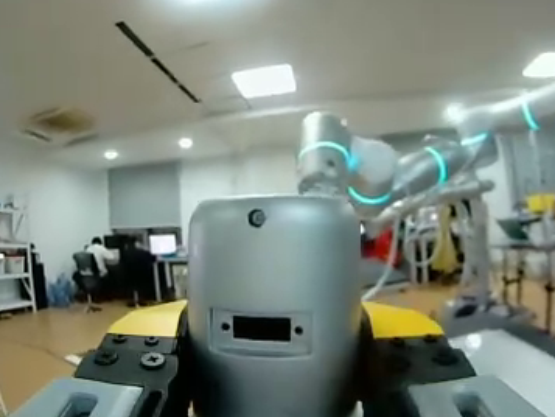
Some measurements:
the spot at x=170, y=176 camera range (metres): 5.1
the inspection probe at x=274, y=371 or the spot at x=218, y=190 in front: inspection probe at x=274, y=371
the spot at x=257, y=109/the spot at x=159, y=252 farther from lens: spot at x=159, y=252
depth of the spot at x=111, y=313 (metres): 4.0
